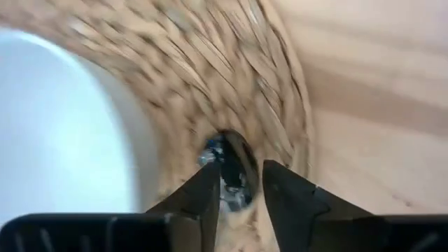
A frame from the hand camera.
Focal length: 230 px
How far are the tips of the gripper jaws from the spoon at (229, 174)?
Answer: roughly 4.8 cm
